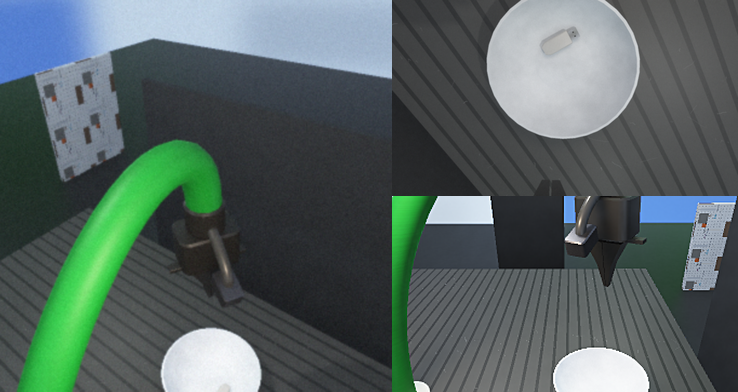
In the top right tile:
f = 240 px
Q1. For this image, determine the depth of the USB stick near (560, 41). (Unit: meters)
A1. 0.294 meters

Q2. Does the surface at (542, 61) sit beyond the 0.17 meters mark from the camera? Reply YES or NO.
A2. YES

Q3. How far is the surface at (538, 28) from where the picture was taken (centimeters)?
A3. 29.3 centimeters

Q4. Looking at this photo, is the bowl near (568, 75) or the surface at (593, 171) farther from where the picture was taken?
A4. the surface at (593, 171)

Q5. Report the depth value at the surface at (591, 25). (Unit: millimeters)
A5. 287 millimeters

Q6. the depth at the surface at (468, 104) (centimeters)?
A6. 34.0 centimeters

